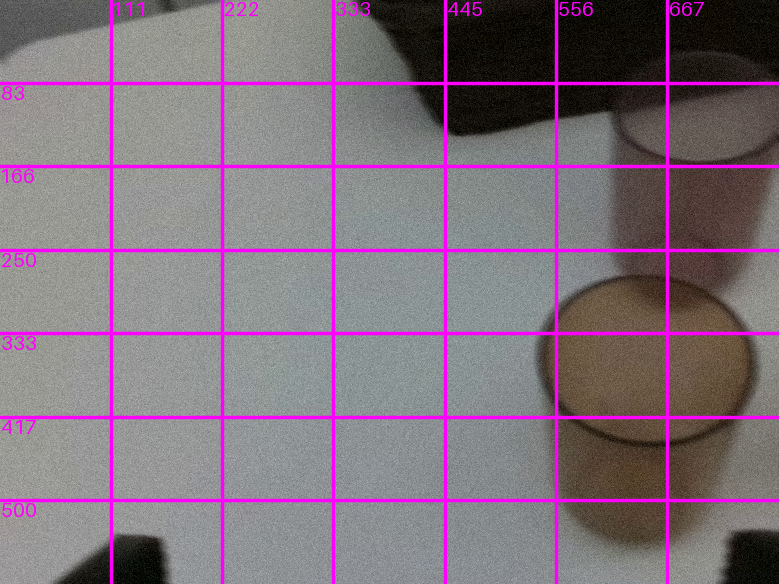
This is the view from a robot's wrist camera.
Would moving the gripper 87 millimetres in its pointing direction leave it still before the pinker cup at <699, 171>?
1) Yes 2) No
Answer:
1
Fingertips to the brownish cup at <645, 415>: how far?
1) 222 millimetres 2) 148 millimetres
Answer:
1
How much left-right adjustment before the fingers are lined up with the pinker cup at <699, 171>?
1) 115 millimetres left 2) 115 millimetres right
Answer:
2
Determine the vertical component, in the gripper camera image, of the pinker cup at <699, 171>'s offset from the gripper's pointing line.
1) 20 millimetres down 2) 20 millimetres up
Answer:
2
